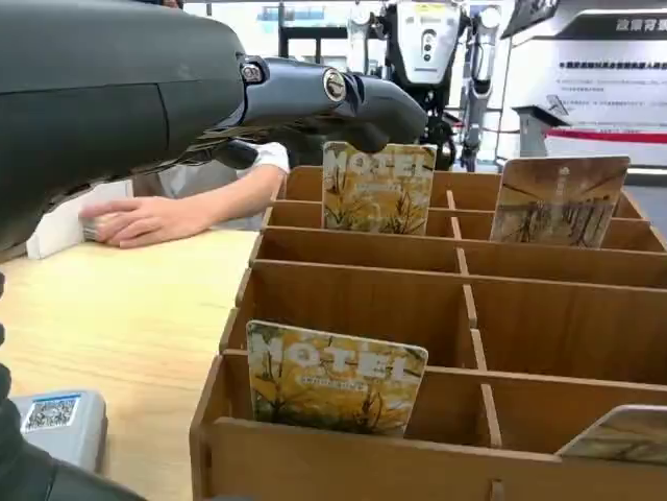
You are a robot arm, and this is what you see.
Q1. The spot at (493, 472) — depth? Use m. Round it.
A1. Roughly 0.13 m from the viewpoint.

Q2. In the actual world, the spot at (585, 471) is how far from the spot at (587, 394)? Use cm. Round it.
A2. 3 cm or so.

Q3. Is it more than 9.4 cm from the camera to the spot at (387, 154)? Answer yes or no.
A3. yes

